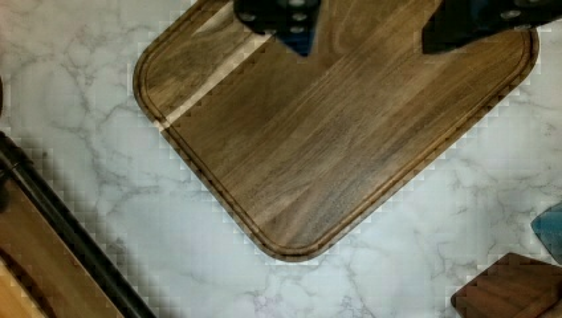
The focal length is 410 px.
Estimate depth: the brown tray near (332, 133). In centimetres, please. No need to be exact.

It's roughly 46 centimetres from the lens.

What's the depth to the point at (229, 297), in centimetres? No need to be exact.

I'd say 46 centimetres.

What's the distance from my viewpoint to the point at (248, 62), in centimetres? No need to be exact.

47 centimetres from the camera.

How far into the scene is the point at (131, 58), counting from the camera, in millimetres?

Somewhere near 499 millimetres.

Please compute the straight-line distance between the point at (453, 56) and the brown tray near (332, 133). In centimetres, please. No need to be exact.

roughly 16 centimetres

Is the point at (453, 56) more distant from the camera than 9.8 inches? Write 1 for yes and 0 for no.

1

